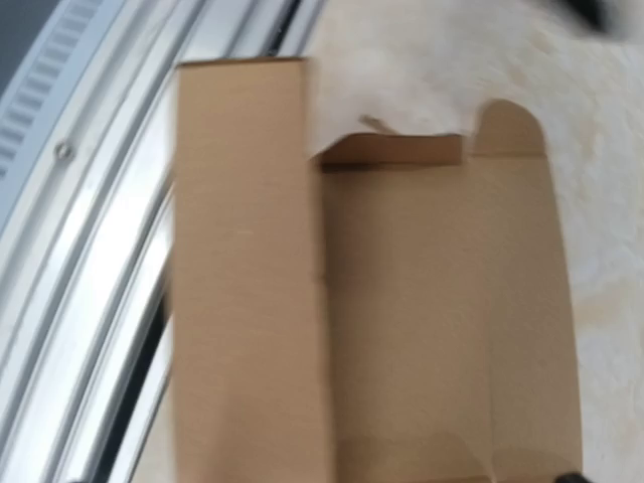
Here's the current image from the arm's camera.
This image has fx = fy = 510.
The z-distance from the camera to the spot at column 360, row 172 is 27.5 centimetres.
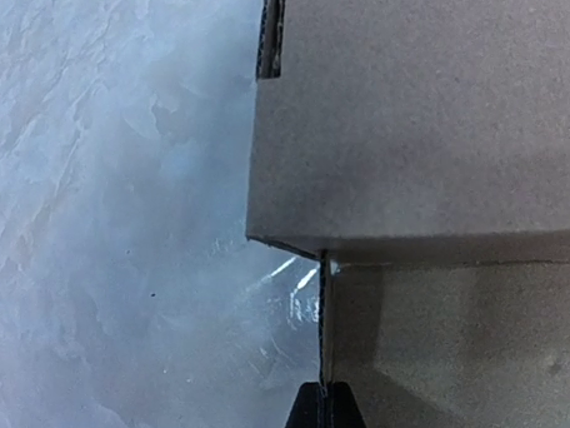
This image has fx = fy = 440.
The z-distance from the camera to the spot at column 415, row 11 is 7.7 centimetres.
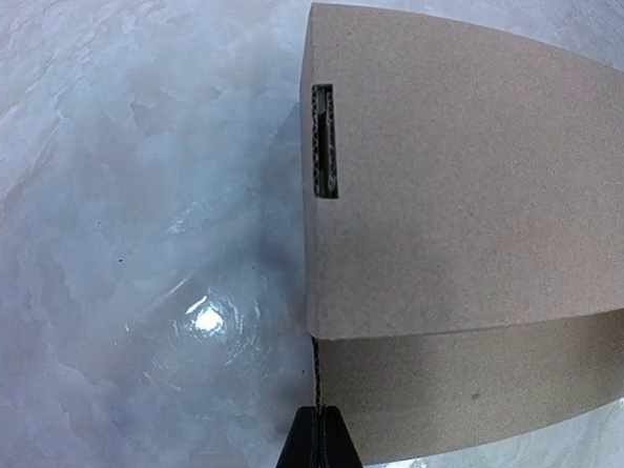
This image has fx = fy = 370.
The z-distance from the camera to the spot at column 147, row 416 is 11.3 centimetres.
